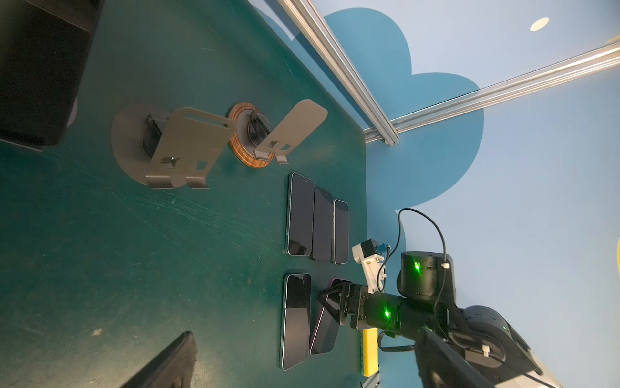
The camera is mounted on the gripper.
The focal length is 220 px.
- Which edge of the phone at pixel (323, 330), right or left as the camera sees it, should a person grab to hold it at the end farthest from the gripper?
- Right.
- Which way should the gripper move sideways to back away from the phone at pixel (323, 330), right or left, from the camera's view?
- Left.
